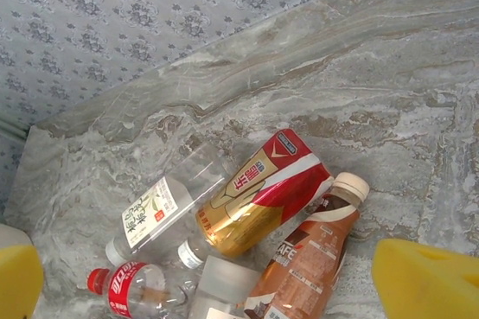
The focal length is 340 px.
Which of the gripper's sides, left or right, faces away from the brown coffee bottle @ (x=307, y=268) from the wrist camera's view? Left.
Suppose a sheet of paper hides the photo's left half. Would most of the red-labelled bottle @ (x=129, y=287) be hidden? Yes.
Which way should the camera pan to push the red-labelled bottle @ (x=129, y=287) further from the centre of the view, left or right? Right.
